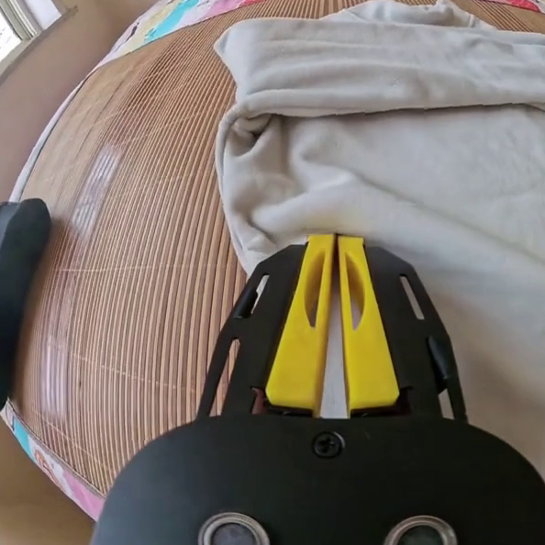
Going by depth from the camera, is the spot at pixel (x=156, y=399) the nearer one relative to the spot at pixel (x=428, y=432)? Return JSON.
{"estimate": false}
How far off is the spot at pixel (x=165, y=337) from the spot at pixel (x=130, y=307) (centimeters)? Return JSON.
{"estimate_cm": 7.0}
Out of the spot at pixel (x=161, y=50) and the spot at pixel (x=177, y=395), which is closer in? Return JSON.
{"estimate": "spot at pixel (x=177, y=395)"}
Find the depth of the spot at pixel (x=130, y=307). (in centimeters) Return JSON.
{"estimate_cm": 29.3}
